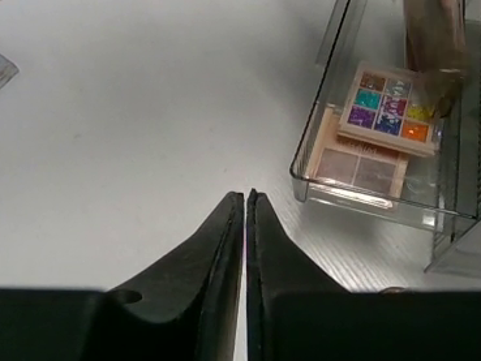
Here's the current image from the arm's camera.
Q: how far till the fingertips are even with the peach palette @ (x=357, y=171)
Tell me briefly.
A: 13.7 centimetres from the fingertips.
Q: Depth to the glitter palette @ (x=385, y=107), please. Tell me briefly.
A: 37.6 centimetres or so.
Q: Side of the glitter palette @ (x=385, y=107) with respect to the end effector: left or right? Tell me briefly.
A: Right, as far as I can tell.
